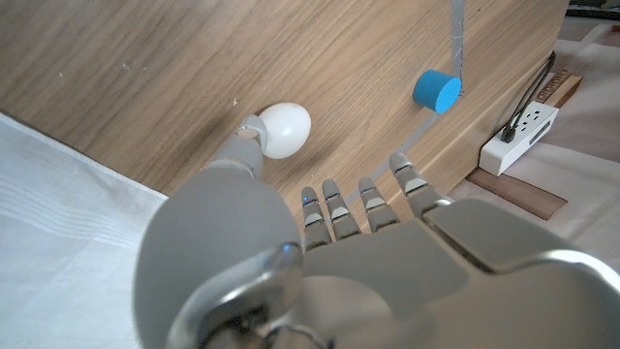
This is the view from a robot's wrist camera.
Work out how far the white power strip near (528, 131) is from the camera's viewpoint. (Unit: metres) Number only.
0.454
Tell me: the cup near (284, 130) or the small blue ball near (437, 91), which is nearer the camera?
cup
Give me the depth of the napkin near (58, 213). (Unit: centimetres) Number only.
16.6
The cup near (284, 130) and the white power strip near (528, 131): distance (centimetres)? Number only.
56.1
